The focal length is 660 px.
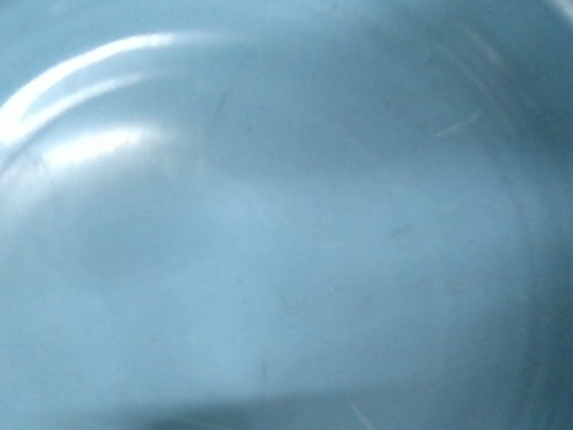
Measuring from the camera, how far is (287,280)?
5.91 inches

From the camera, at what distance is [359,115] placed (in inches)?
5.62

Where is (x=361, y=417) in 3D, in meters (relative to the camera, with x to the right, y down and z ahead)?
(0.018, 0.049, 0.156)

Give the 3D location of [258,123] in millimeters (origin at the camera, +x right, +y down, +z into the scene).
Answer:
(-6, -20, 144)

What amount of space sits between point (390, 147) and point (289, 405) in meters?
0.065

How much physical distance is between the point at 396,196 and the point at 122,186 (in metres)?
0.061

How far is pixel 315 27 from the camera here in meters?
0.137

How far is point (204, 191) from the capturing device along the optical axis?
0.146m

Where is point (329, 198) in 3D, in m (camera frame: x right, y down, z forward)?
(0.009, -0.003, 0.147)

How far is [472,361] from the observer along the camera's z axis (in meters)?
0.153

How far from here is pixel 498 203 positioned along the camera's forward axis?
14.5 cm

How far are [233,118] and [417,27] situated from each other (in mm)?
41

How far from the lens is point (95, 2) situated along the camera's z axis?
0.135 meters

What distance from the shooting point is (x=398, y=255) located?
0.489ft

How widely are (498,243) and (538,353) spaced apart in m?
0.027

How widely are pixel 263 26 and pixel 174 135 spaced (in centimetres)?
3.0

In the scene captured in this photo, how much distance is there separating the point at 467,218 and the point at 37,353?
0.105 m

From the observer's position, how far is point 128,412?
0.156 meters
